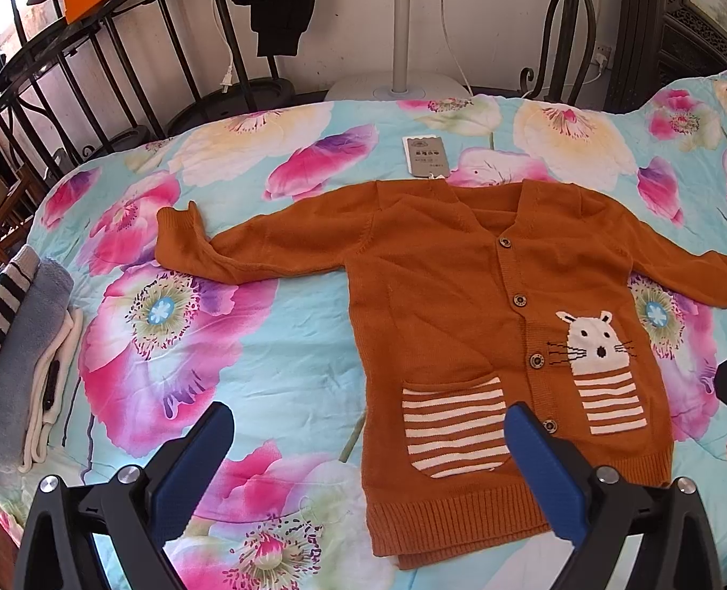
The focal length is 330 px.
[request] the depth at the floral quilt located at 286,349?
[reply] Around 27.2 centimeters
[request] Check if the spot at pixel 209,437 is closer to camera than the paper tag located at 423,157.
[reply] Yes
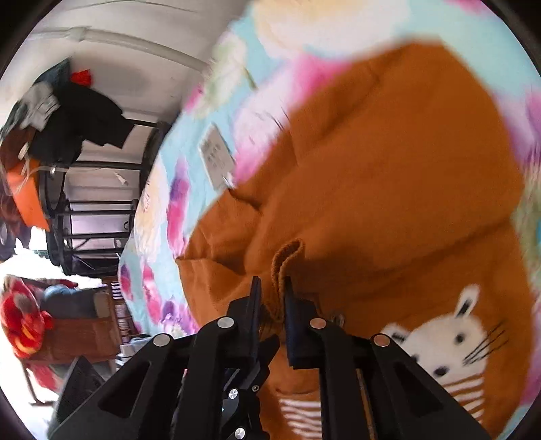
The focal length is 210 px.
[request] the depth at the spot at pixel 375,343?
[reply] Around 6.4 centimeters
[request] Check if the spot at pixel 197,197 is closer to camera than the tag located at 216,159.
[reply] No
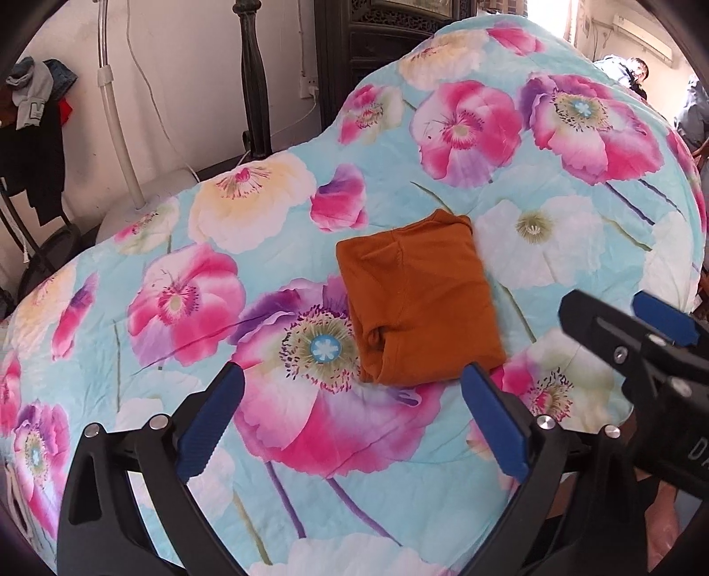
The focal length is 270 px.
[request] the depth at the spot at pixel 423,237?
[reply] Around 30.7 centimeters
[request] Check if the spot at pixel 188,145 is closer to camera than the spot at pixel 529,226.
[reply] No
